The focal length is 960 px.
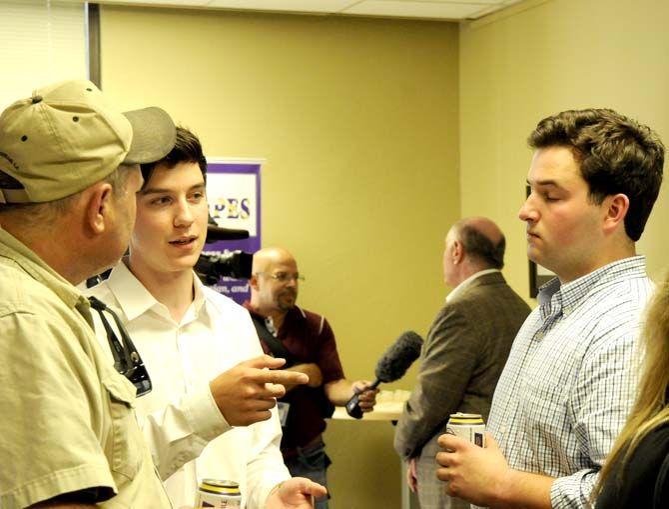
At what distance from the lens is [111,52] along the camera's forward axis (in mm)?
5301

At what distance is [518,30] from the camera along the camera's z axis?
17.1 feet

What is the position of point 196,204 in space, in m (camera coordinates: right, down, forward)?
(-0.32, -0.11, 2.20)

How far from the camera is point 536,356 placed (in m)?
2.11

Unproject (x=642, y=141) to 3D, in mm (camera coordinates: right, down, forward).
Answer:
(693, -254, 2156)

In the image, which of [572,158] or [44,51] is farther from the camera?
[44,51]

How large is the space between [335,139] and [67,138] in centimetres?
431

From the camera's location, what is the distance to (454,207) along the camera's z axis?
232 inches

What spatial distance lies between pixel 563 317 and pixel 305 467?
2.54 metres

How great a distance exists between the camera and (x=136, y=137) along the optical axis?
5.44 feet

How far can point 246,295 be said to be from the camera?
5.29 m

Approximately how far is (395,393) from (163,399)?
136 inches

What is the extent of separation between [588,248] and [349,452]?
3.72m

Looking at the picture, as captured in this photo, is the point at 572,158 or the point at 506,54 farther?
the point at 506,54

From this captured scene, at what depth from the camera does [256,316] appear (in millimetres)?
4613

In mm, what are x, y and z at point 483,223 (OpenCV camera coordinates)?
(641, -133, 4117)

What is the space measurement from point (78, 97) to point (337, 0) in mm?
3845

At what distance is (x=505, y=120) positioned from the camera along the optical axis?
5367mm

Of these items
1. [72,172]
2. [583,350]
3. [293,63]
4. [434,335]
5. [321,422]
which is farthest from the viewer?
[293,63]

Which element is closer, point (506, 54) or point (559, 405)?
point (559, 405)

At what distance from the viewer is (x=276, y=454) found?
2.21 metres

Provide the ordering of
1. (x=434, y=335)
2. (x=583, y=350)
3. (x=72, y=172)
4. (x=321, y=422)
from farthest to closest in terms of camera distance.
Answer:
(x=321, y=422) → (x=434, y=335) → (x=583, y=350) → (x=72, y=172)

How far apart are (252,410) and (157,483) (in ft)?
1.20
